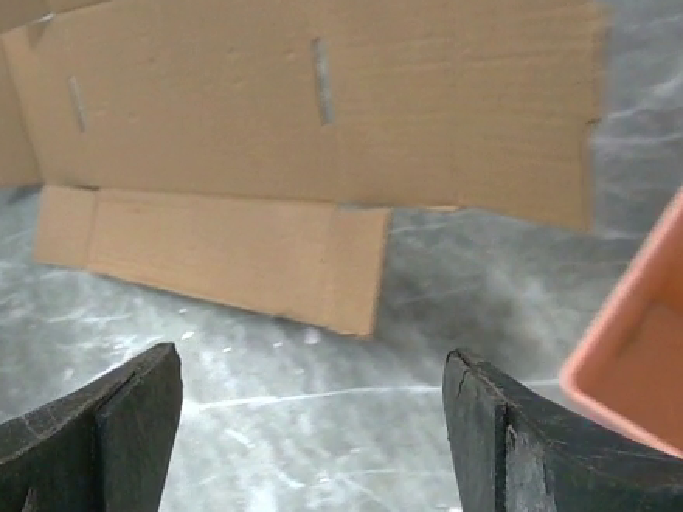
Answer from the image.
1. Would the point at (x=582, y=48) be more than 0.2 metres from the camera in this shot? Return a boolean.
false
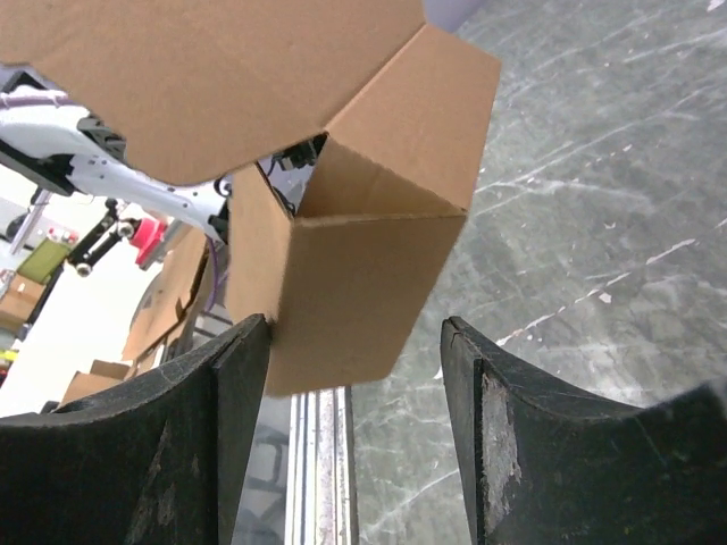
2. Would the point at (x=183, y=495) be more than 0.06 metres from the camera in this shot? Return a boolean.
true
